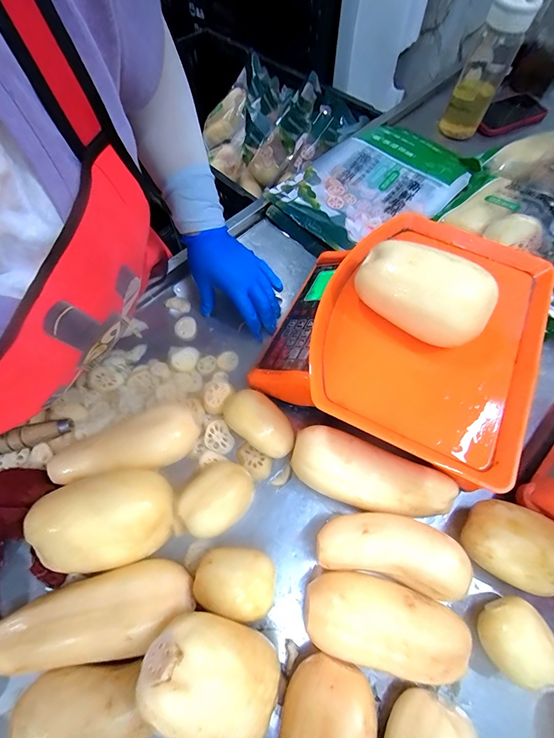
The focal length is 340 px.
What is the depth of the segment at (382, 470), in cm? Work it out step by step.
Edges: (293, 447), (449, 512)
Physical span ~ 18.7 cm
Span in the image = sqrt((449 - 293)**2 + (512 - 447)**2) = 169 px
Depth = focal length * physical span / span in the image = 340 * 18.7 / 169 = 37.6 cm
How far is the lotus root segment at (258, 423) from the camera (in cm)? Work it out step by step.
Edges: (229, 396), (292, 449)
Physical span ~ 9.8 cm
Span in the image = sqrt((292 - 229)**2 + (449 - 396)**2) = 82 px
Depth = focal length * physical span / span in the image = 340 * 9.8 / 82 = 40.6 cm
